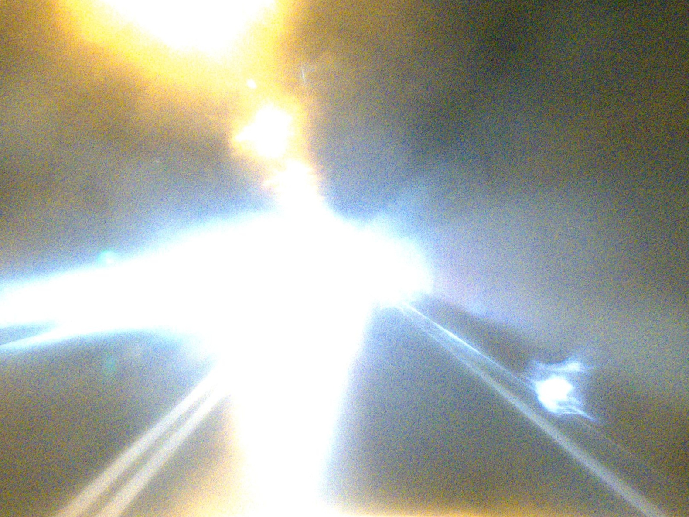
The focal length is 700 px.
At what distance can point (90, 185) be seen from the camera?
61.5ft

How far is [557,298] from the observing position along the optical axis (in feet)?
38.2

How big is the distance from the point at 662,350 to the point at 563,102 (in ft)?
14.2

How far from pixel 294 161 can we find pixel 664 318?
19.5 metres

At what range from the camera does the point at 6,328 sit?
546 inches

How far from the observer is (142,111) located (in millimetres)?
16571

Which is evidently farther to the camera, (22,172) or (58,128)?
(58,128)

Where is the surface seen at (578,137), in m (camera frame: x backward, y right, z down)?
(-10.48, 3.51, -1.73)

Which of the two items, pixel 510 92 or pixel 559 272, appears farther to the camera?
pixel 510 92

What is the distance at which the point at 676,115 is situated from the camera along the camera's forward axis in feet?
25.0

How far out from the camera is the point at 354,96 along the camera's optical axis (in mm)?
16073

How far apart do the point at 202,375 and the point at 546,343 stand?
5886 millimetres

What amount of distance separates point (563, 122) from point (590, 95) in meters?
1.48

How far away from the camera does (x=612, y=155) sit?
9446mm

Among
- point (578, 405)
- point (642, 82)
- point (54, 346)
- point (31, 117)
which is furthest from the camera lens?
point (31, 117)

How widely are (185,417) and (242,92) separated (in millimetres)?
9342

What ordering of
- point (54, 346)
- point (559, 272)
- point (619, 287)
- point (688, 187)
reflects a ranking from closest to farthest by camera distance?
point (688, 187) < point (619, 287) < point (559, 272) < point (54, 346)

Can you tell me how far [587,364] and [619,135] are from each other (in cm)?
290

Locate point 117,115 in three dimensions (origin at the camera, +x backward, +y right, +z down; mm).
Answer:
(-16735, -5358, -3212)

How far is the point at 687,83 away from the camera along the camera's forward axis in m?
7.15

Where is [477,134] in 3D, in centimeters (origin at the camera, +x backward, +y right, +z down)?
(-1671, 317, -281)

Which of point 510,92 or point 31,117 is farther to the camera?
point 31,117

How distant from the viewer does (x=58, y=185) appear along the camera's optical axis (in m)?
16.8
